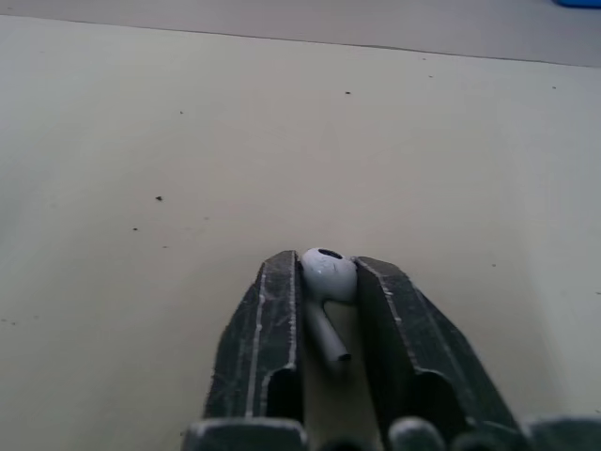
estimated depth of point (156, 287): 10.0 cm
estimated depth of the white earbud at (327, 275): 9.0 cm
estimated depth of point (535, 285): 10.4 cm
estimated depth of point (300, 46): 16.1 cm
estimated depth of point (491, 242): 11.1 cm
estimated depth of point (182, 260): 10.4 cm
